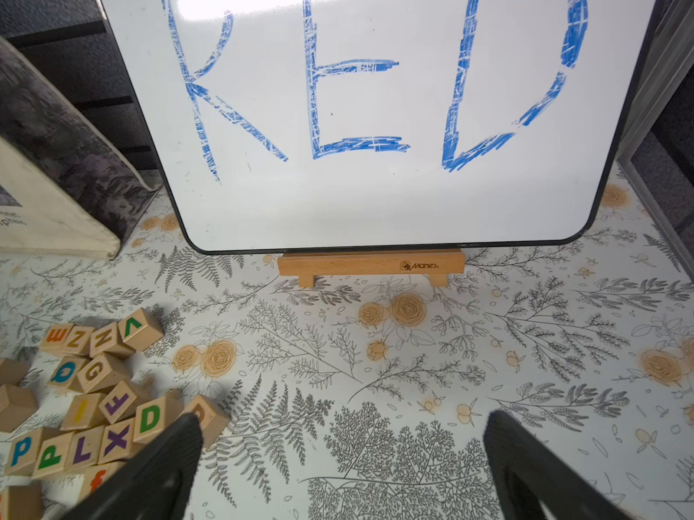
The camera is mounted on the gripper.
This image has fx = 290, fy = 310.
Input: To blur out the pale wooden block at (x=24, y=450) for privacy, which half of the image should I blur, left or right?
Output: Left
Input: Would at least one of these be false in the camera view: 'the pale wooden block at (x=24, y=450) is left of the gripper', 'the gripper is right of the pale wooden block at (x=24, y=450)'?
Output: No
